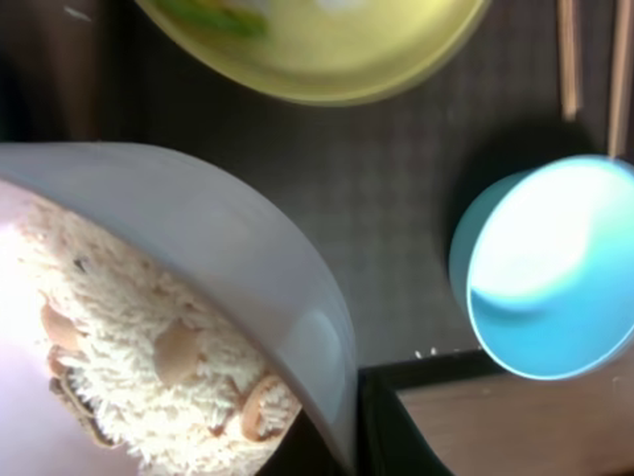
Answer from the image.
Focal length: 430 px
camera distance: the spot at pixel column 385, row 426 less than the spot at pixel column 507, row 418? Return a boolean.
=> true
camera distance: the spot at pixel column 556, row 188 less than the spot at pixel column 28, row 95? Return a boolean.
=> false
camera distance: the spot at pixel column 5, row 323 less than the spot at pixel column 324, row 173? Return a boolean.
=> true
What's the distance to the spot at pixel column 223, row 443 from the camera position? No need to be exact.
=> 0.12m
Next, the distance between the spot at pixel column 556, row 188 and the spot at pixel column 28, row 95. No need to be exact.
=> 0.27m
